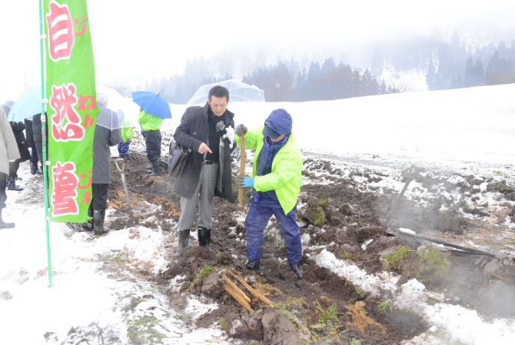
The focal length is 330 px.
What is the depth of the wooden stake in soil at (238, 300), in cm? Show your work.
Edge pixels: (224, 285), (253, 312)
True size ~ 37.9 cm
Size in the image = sqrt((253 - 224)**2 + (312 - 285)**2) = 40 px
Distance = focal length * true size / size in the image = 330 * 37.9 / 40 = 312.7 cm
